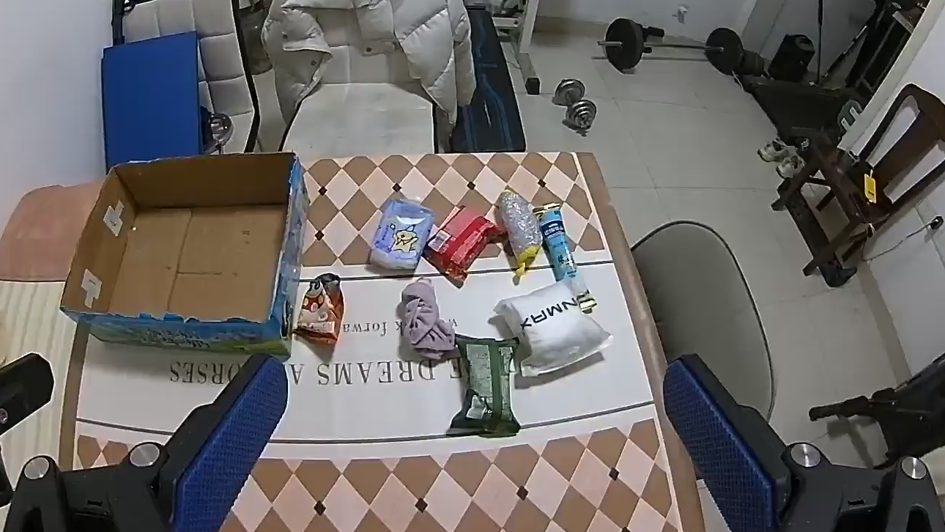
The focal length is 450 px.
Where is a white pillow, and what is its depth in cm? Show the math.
Pixel: (545, 319)
Edge pixels: (540, 289), (570, 364)
Size in the image = √((570 − 540)² + (364 − 289)²) = 81 px
Real size ≈ 10.7 cm
Depth = focal length × real size / size in the image = 450 × 10.7 / 81 = 59.4 cm
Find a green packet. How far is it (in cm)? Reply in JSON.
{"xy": [484, 415], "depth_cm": 49.4}
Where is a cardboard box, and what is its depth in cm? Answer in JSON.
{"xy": [187, 253], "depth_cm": 59.9}
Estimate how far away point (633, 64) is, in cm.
225.4
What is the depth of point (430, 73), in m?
1.261
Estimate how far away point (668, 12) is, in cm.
242.5
